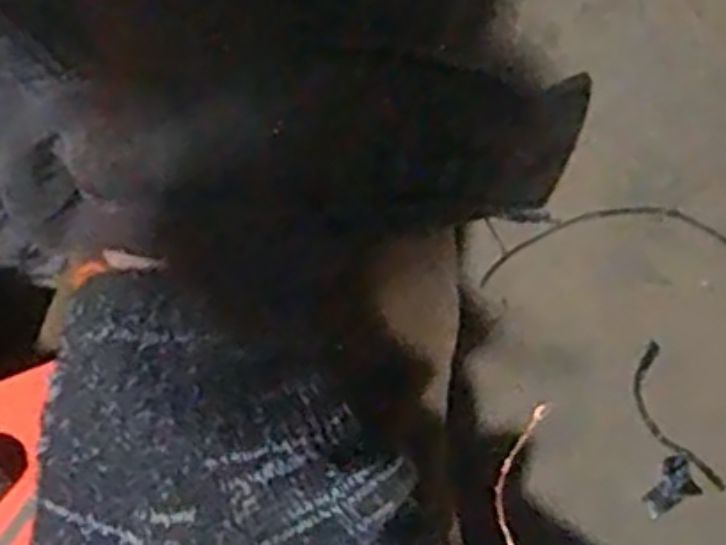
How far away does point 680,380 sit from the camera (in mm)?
717

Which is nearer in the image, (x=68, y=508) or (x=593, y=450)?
(x=68, y=508)

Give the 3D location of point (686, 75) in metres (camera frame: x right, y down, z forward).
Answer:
(0.256, -0.156, 0.772)

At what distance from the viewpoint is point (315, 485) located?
0.712 feet

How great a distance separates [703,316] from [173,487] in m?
0.596

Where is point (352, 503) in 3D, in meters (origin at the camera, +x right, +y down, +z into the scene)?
(-0.002, 0.051, 0.221)

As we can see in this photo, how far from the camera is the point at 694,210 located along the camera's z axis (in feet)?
2.442

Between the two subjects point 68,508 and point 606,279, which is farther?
point 606,279

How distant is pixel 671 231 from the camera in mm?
744

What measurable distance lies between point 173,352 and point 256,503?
37 mm

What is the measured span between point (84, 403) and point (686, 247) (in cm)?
60.8

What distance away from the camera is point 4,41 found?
224 millimetres

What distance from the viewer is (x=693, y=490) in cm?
69.1

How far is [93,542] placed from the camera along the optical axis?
0.218m

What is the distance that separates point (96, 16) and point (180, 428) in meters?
0.121

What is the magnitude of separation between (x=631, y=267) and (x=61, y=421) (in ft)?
1.926

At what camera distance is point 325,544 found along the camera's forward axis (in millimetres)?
212

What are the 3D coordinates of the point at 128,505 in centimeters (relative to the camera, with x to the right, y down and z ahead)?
(-4.9, 4.9, 21.4)

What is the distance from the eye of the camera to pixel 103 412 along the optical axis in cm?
21.5

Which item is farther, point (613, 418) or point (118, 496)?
point (613, 418)

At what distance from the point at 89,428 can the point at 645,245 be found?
0.596m
